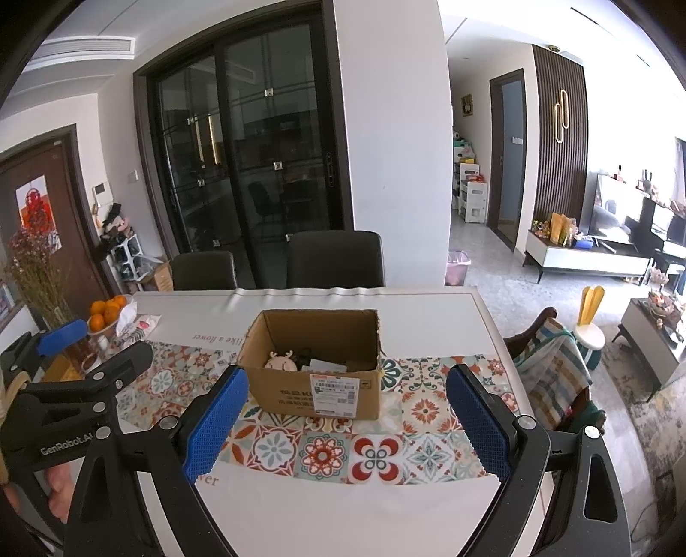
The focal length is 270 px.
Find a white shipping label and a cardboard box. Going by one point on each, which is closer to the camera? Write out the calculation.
White shipping label: pixel (334, 395), depth ≈ 41.1 cm
Cardboard box: pixel (344, 337), depth ≈ 52.9 cm
Comparison: 41.1 < 52.9
Answer: white shipping label
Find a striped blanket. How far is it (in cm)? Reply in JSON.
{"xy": [551, 368], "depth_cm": 46.5}
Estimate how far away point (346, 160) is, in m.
1.36
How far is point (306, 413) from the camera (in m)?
0.46
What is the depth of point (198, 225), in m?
1.86
